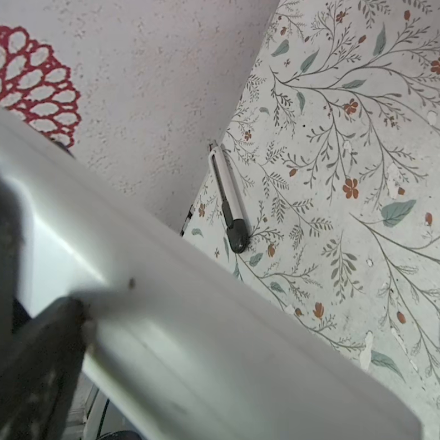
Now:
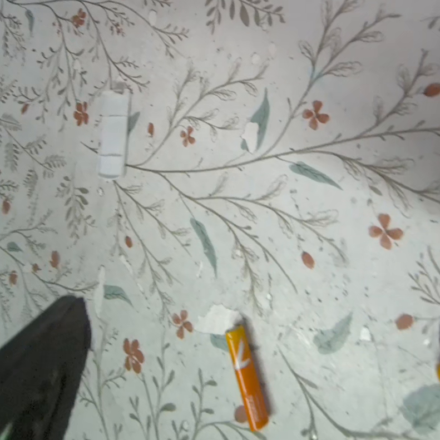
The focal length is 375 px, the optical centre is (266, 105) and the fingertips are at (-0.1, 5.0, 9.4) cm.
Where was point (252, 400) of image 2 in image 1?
out of view
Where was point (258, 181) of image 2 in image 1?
out of view
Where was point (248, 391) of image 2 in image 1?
out of view
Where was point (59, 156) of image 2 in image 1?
[326, 220]
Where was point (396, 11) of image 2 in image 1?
out of view
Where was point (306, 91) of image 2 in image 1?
out of view
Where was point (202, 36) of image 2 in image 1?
out of view
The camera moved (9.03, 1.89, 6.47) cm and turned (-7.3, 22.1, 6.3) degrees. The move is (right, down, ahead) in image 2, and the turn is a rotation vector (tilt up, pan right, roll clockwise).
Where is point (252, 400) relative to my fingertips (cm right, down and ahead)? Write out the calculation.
Match in image 1: out of view, so can't triangulate
Depth by eye ≈ 18.5 cm
Right of the camera ≈ -0.7 cm
Down from the camera ≈ 13.7 cm
Offset = (right, down, depth) − fingertips = (-0.7, 13.7, 18.5) − (-0.1, 5.0, 9.4) = (-0.6, 8.7, 9.1) cm
Would the fingertips close on that exact spot? no
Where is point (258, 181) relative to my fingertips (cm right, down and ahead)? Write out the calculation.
Match in image 1: out of view, so can't triangulate
Depth by eye ≈ 20.9 cm
Right of the camera ≈ -0.4 cm
Down from the camera ≈ 3.9 cm
Offset = (right, down, depth) − fingertips = (-0.4, 3.9, 20.9) − (-0.1, 5.0, 9.4) = (-0.3, -1.1, 11.5) cm
Would the fingertips close on that exact spot? no
